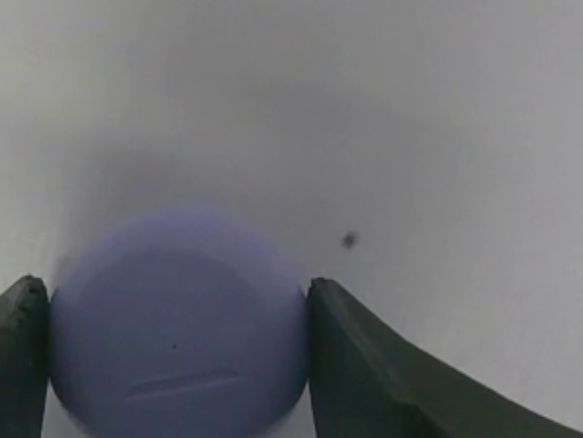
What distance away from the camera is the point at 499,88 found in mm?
164

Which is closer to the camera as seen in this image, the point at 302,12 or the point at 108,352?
the point at 108,352

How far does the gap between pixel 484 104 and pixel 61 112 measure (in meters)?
0.089

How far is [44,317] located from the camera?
0.131 m

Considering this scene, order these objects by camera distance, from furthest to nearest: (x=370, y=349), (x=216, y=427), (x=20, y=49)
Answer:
1. (x=20, y=49)
2. (x=216, y=427)
3. (x=370, y=349)

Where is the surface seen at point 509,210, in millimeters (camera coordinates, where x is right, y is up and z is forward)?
(45, 2, 165)

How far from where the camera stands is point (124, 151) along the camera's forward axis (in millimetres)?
158

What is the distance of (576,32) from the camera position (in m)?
0.166

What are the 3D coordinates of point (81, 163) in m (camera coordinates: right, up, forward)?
(-0.045, 0.012, 0.157)

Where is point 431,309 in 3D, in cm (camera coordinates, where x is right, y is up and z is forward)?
(2.9, -1.9, 16.4)

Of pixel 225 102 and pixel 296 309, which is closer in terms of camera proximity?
pixel 296 309

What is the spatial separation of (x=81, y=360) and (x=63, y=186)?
0.043 metres

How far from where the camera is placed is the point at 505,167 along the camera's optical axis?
0.165 meters

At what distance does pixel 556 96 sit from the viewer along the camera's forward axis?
0.165 m

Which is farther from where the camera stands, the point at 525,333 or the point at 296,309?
the point at 525,333

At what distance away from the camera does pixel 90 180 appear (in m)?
0.157

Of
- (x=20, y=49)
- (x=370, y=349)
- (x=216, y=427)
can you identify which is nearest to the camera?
(x=370, y=349)

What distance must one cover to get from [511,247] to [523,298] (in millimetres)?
11

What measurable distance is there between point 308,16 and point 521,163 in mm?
54

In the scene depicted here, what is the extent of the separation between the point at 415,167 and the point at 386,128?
10 millimetres

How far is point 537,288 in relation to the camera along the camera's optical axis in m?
0.166

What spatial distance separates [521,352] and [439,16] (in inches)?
2.84

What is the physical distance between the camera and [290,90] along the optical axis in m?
0.161
